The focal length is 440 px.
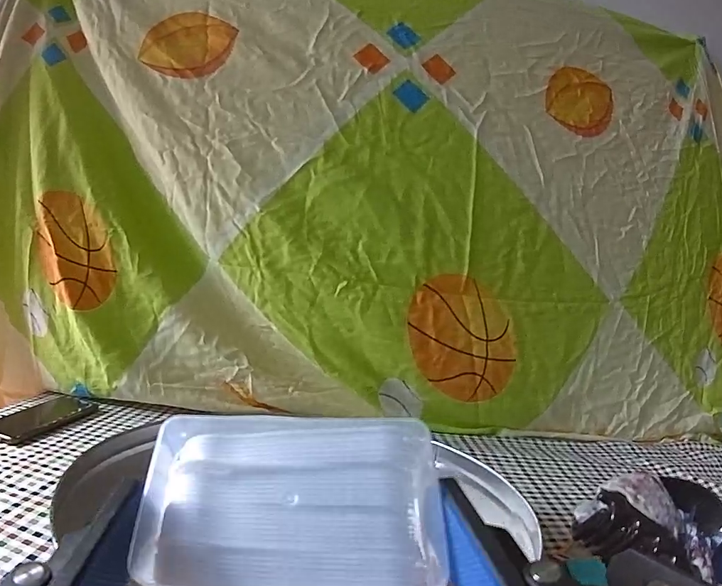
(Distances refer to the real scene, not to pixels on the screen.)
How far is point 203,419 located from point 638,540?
15.3 cm

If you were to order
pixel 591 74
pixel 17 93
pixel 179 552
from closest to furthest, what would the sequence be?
1. pixel 179 552
2. pixel 17 93
3. pixel 591 74

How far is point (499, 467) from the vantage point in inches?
17.93

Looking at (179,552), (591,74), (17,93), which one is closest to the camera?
(179,552)

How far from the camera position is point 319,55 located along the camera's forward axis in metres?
0.521

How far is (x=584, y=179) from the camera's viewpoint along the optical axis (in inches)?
22.06

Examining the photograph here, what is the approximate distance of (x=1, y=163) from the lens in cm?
46.3

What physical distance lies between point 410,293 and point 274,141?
250mm

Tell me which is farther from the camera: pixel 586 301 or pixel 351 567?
pixel 586 301

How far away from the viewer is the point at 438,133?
0.536 metres

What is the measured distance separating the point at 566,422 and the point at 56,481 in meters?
0.635

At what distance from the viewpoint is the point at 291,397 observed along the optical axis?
1.788 ft

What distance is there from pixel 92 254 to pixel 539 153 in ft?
2.013

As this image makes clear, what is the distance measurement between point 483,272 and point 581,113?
31.5cm

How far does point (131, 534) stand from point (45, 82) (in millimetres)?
680

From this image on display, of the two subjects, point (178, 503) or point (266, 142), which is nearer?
point (178, 503)

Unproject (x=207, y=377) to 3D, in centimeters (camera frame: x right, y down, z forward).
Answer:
(-19.6, 10.6, 52.5)

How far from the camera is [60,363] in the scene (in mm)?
485

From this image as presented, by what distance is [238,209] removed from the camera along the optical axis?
0.511 meters

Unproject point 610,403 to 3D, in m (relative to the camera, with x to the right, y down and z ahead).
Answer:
(0.386, 0.145, 0.569)

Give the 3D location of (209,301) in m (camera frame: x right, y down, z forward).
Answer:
(-0.189, 0.008, 0.526)

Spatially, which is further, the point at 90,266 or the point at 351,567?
the point at 90,266

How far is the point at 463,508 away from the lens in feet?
0.312
